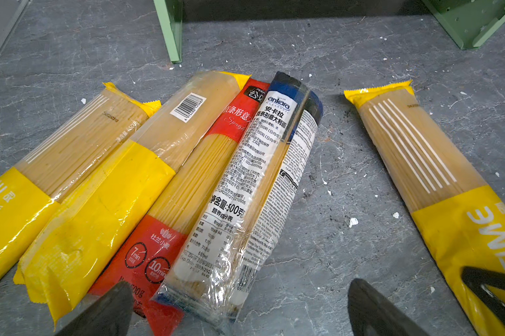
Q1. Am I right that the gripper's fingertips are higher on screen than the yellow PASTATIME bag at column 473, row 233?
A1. No.

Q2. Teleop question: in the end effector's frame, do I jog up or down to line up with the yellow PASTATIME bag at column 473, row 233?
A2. It's down.

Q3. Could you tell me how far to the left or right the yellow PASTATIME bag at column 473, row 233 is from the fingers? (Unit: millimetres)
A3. Roughly 215 mm to the right.

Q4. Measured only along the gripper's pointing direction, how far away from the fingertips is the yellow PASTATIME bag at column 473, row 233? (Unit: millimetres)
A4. Close to 92 mm.

